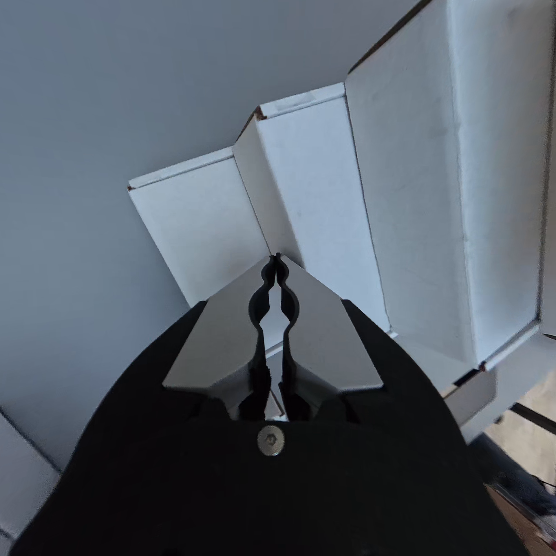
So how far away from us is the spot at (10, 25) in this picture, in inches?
5.5 in
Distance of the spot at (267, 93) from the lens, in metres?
0.202 m
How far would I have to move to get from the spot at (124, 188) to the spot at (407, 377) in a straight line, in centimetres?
21.3 cm
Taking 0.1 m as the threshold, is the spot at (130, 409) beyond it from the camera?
no
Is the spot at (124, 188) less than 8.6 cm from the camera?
no
